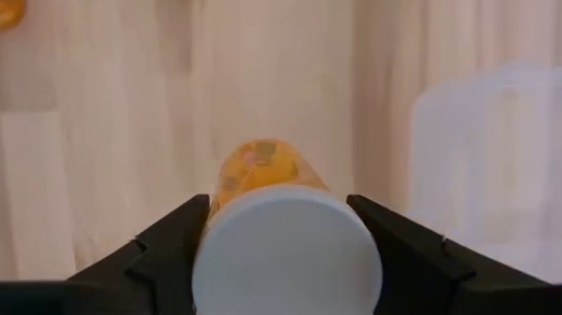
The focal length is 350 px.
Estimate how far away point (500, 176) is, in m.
0.255
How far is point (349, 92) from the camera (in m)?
0.244
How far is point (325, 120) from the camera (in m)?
0.246
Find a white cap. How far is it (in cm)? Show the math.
Position in the image: (289, 273)
Endpoints: (195, 262), (380, 262)
Size in pixels = 380 − 195 = 185 px
Actual size ≈ 4.3 cm
Depth = focal length × actual size / size in pixels = 350 × 4.3 / 185 = 8.1 cm
